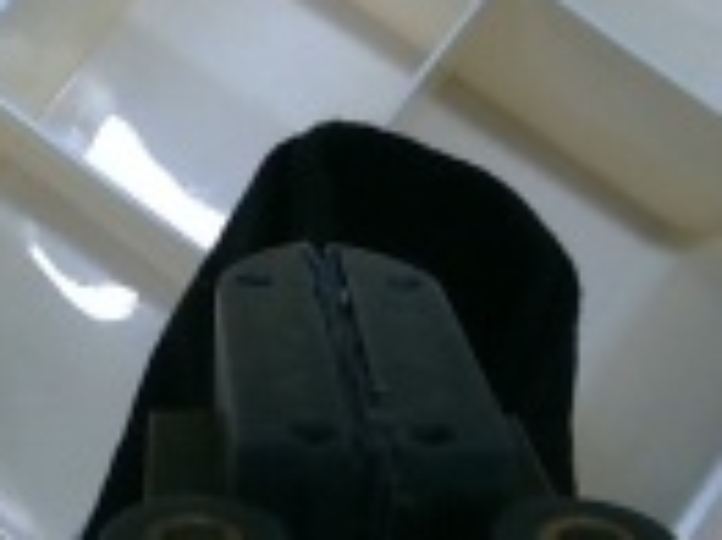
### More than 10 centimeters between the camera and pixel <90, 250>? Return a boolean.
true

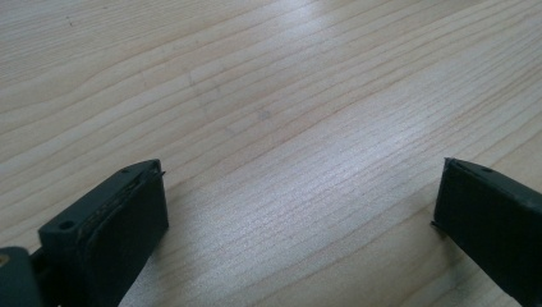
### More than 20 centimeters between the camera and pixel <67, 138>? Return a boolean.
false

